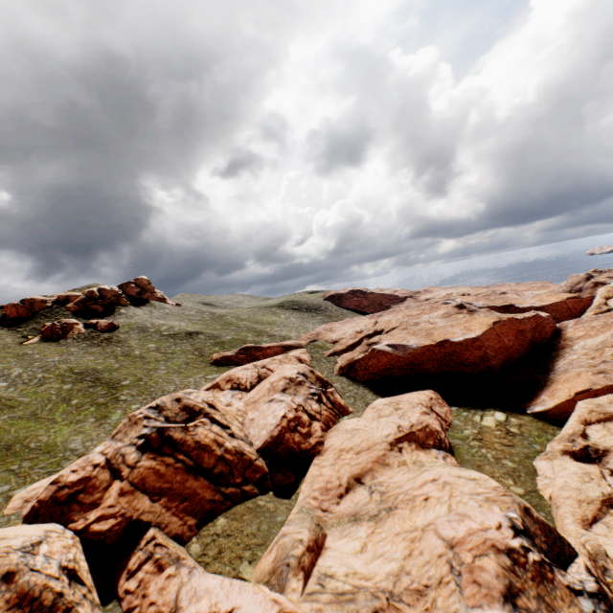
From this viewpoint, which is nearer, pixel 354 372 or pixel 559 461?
pixel 559 461

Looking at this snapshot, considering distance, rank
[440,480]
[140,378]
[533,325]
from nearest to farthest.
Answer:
[440,480] → [140,378] → [533,325]

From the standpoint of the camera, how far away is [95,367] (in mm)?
47969

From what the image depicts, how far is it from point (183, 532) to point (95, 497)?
6.81 meters

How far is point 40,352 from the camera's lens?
2018 inches

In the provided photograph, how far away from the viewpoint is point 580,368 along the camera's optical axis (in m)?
42.6

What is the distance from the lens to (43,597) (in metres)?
15.3

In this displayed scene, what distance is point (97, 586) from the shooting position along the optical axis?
1889 centimetres

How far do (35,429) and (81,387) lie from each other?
9987mm

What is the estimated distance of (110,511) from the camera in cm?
2119

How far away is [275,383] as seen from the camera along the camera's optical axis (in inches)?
1515

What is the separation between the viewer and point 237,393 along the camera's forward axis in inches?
1635

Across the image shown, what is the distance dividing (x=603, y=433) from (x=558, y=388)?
991cm

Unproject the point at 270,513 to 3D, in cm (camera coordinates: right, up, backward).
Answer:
(-289, -1670, -2469)

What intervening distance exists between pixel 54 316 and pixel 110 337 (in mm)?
15957

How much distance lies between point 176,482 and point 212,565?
6363mm

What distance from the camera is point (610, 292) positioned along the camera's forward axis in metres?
63.6

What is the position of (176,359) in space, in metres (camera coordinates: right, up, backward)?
(-22.87, -9.37, -54.00)

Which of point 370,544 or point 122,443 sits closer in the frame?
point 370,544

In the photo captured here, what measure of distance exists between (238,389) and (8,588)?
28019mm

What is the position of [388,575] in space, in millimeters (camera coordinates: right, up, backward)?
(4755, -15600, -17797)

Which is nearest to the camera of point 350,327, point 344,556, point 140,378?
point 344,556
